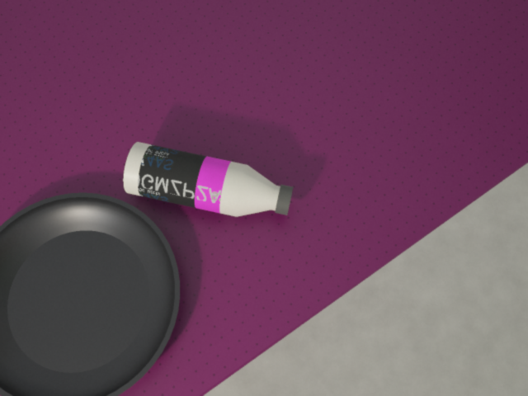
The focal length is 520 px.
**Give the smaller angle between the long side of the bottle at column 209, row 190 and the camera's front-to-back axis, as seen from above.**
80 deg.

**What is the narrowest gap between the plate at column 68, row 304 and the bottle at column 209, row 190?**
10 millimeters.

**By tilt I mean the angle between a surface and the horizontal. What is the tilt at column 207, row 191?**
36 deg.

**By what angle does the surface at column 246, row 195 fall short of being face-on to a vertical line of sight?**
34 deg.

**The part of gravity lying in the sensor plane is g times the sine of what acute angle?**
18 deg.

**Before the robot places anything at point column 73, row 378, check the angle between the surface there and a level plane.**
27 deg.

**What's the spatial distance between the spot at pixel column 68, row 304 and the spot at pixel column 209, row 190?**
186 millimeters.

